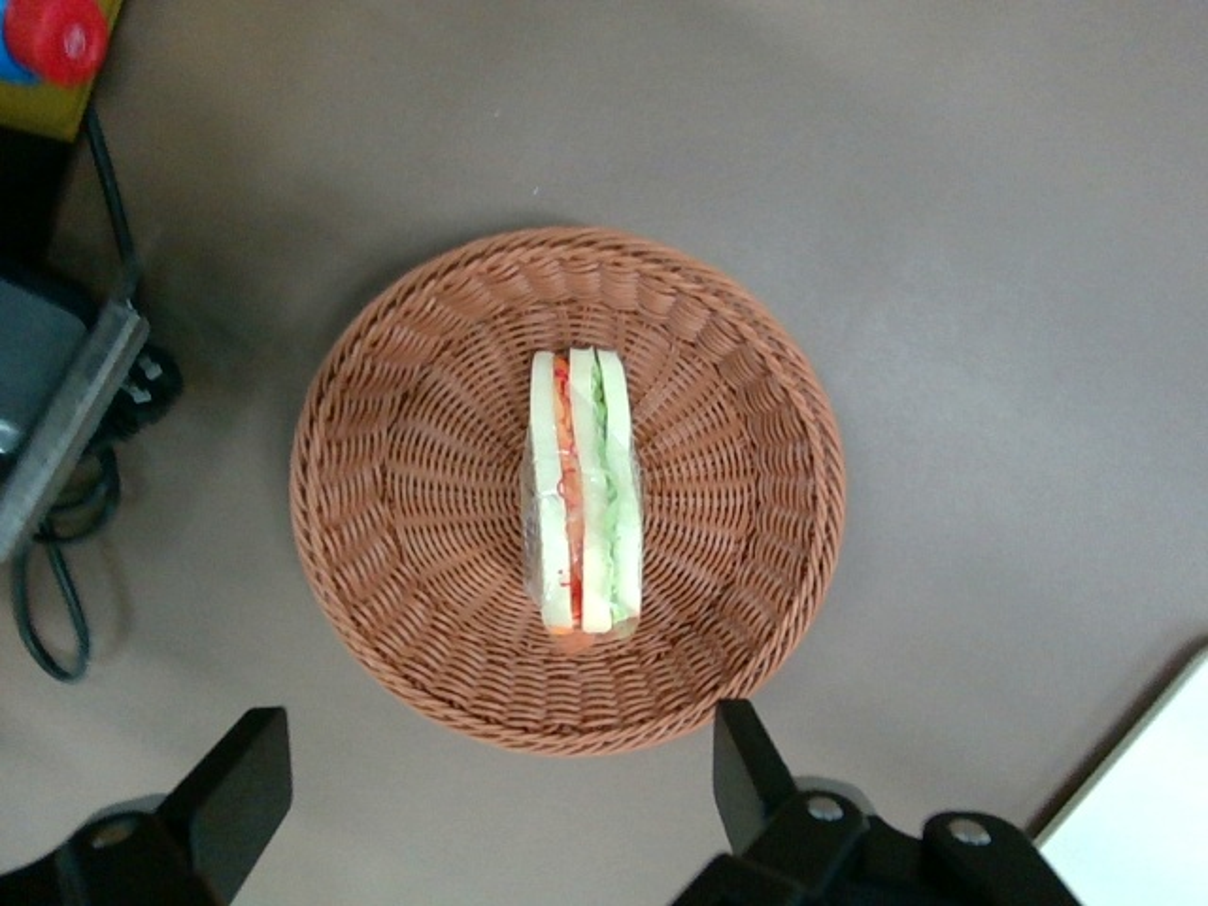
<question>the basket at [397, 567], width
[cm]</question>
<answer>Around 29.0 centimetres</answer>
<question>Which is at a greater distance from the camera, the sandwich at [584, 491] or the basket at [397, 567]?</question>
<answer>The basket</answer>
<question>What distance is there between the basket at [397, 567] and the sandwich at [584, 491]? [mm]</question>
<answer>Around 154 millimetres</answer>
